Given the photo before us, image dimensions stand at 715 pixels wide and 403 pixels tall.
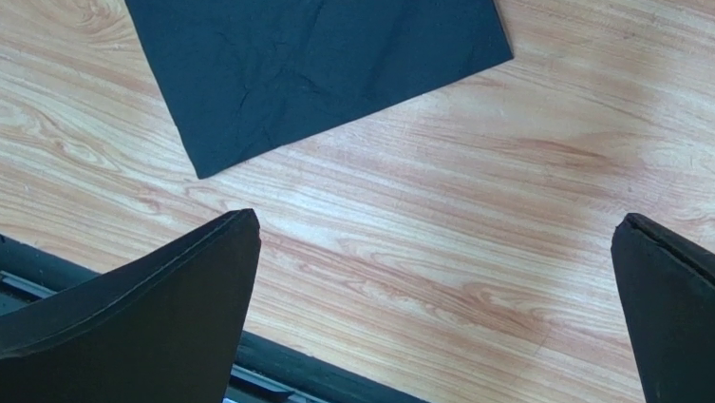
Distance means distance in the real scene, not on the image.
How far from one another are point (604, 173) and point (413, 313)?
0.435 ft

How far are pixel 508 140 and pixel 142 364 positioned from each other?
24.5 cm

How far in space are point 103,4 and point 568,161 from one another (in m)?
0.285

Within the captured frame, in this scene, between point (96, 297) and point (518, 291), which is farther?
point (518, 291)

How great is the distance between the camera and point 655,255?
11.3 centimetres

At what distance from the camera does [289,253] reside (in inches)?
14.63

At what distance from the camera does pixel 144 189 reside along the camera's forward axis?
15.57 inches

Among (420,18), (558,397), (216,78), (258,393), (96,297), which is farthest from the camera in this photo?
(258,393)

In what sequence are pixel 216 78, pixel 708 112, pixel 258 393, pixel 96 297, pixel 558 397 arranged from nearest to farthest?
pixel 96 297 → pixel 708 112 → pixel 558 397 → pixel 216 78 → pixel 258 393

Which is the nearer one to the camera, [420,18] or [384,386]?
[420,18]

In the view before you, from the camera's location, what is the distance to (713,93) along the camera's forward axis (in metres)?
0.272

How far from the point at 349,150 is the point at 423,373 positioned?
13.5cm

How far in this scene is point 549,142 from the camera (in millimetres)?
305

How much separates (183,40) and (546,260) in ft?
0.782

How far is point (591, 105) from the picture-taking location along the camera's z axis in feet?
0.962

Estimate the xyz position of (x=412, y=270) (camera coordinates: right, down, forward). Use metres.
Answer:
(0.032, 0.038, 0.347)

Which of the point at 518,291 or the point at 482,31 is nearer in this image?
the point at 482,31

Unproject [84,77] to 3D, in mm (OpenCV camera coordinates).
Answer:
(-165, -77, 391)

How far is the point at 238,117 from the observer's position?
359 millimetres

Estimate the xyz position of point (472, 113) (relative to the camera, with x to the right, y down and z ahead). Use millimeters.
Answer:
(61, -46, 315)

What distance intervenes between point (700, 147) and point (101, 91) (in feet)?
1.126

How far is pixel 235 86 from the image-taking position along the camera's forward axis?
0.355 m

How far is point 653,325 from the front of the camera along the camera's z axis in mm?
116
